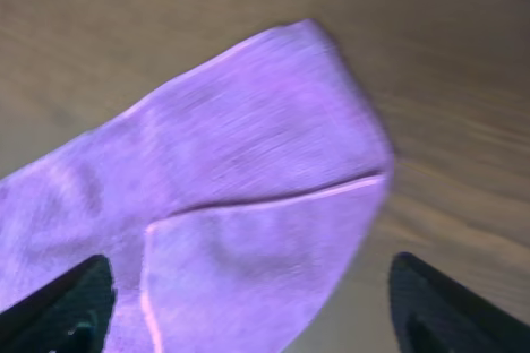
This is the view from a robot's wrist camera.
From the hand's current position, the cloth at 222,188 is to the left.
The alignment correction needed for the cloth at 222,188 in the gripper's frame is 18 millimetres left and 64 millimetres down.
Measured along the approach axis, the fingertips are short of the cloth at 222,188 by 154 millimetres.
